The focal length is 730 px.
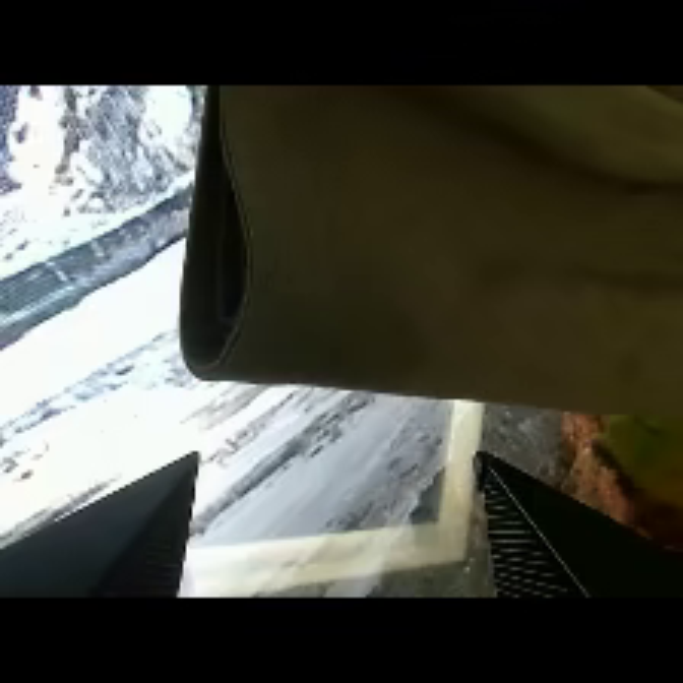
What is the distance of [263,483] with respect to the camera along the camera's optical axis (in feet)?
0.809

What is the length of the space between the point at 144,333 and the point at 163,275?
18 mm

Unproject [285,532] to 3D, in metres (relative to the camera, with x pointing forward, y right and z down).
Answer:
(0.253, -0.012, 0.062)

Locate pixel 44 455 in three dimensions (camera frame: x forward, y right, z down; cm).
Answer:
(20.5, -7.7, 2.9)

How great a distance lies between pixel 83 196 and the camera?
0.205m

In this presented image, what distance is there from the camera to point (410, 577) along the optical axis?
0.284m

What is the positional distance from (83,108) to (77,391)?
0.079 meters

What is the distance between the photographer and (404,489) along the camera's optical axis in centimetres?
28.0

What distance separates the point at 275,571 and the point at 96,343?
10.1 cm

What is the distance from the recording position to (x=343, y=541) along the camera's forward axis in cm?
26.6

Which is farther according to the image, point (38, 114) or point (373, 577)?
point (373, 577)

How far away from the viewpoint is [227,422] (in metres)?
0.237

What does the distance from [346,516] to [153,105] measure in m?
0.154

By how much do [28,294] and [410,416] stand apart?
5.68 inches

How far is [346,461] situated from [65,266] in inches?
4.68

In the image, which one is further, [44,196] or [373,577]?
[373,577]

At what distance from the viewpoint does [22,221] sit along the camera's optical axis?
7.77 inches

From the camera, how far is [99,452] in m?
0.214

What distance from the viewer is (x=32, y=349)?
0.201 metres

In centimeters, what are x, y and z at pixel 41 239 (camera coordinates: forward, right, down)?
(20.0, -7.6, -3.1)
